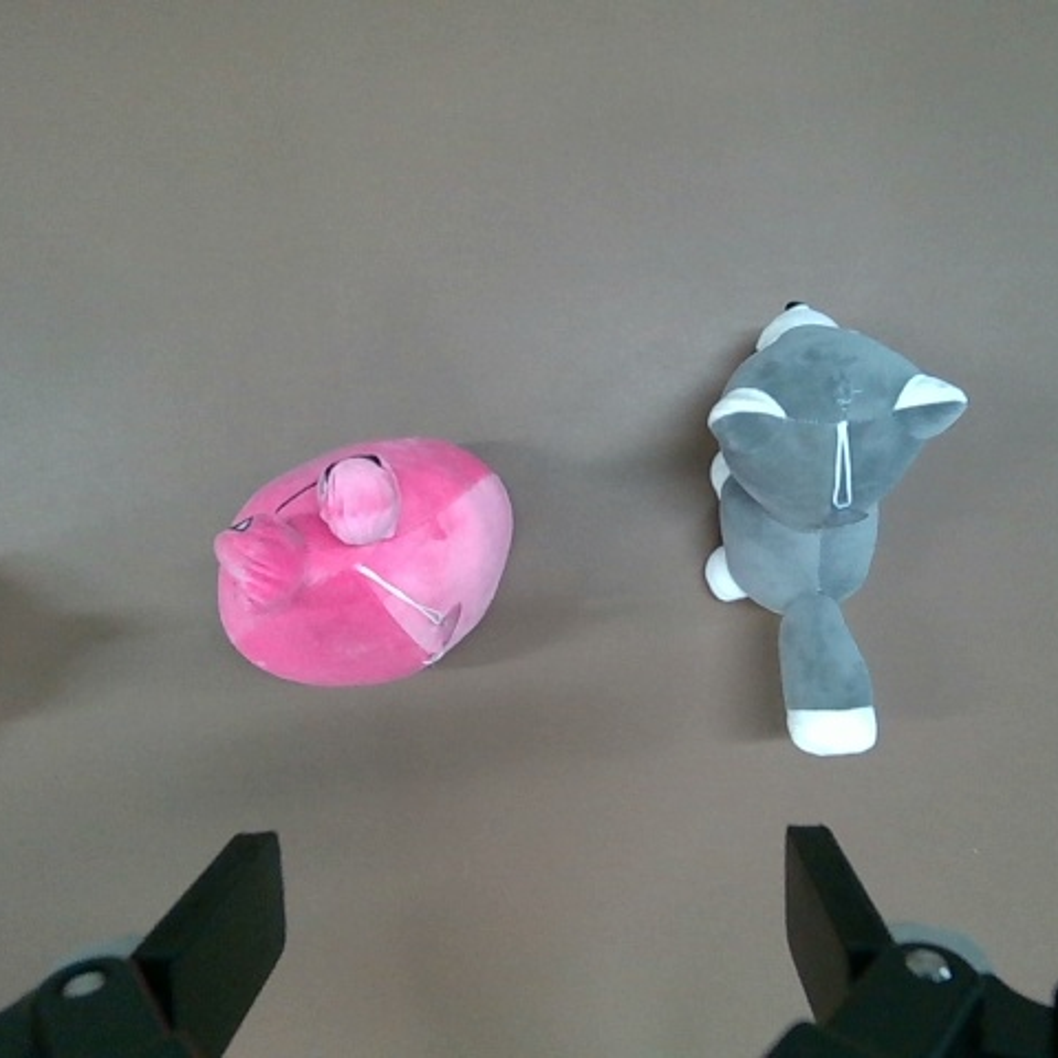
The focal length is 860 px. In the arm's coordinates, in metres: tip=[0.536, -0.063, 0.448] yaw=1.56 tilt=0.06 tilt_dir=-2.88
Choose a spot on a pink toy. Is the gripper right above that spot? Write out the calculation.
Pink toy: pixel (362, 560)
Where the gripper would land: (580, 576)
Offset right in the image ≈ -0.114 m
Offset up in the image ≈ 0.028 m
Image right, in the arm's axes = (cos(yaw), sin(yaw)) = (cos(1.56), sin(1.56)) = (0.011, 1.000)
Image up, in the arm's axes = (-sin(yaw), cos(yaw)) = (-1.000, 0.011)
Move = offset right × image right + offset up × image up = -0.114 × (0.011, 1.000) + 0.028 × (-1.000, 0.011) = (-0.029, -0.114) m
Goal = tip + move = (0.536, -0.063) + (-0.029, -0.114) = (0.507, -0.177) m
Distance to move = √((-0.029)² + (-0.114)²) = 0.118 m
Lined up (within 0.02 m)? 0.118 ≥ 0.02, so no
